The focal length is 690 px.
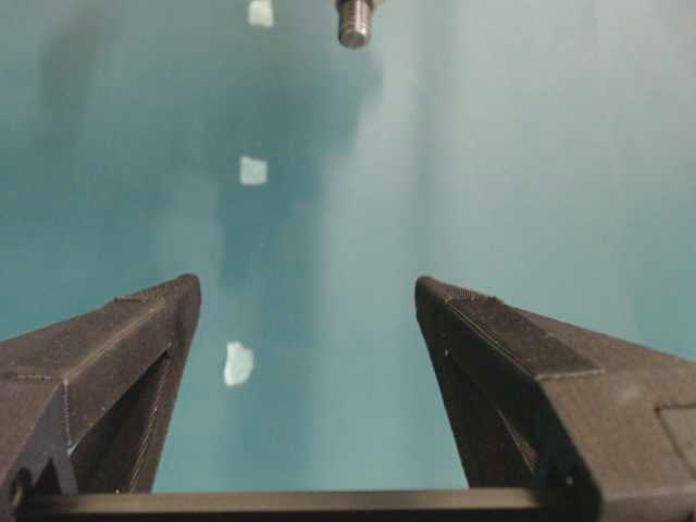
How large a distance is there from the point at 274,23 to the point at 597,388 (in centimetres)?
28.4

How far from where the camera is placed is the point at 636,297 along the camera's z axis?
0.303m

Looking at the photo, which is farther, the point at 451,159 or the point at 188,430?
the point at 451,159

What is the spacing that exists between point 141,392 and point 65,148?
19.4cm

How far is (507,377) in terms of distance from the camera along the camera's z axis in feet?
0.301

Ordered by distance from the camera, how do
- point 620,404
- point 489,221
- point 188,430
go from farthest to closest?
point 489,221 > point 188,430 > point 620,404

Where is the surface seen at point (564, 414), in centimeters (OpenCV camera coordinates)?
(2.5, 1.7, 7.5)

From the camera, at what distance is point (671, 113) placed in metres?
0.344

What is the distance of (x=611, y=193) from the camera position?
12.64 inches

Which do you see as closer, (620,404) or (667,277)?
(620,404)

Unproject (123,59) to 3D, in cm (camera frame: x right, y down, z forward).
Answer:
(-9.4, -8.8, 30.8)

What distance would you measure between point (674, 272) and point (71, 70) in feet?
0.929

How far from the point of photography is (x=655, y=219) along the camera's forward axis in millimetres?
320

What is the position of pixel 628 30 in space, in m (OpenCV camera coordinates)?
(0.153, -0.118, 0.359)

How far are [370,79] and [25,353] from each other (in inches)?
10.20

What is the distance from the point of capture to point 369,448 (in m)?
0.265

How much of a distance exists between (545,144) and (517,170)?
0.022m

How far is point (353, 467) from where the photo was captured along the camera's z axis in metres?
0.262

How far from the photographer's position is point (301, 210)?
293mm

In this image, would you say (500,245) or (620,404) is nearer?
(620,404)

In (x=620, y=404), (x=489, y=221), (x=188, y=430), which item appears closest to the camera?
(x=620, y=404)

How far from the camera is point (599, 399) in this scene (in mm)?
77

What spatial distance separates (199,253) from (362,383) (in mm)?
83
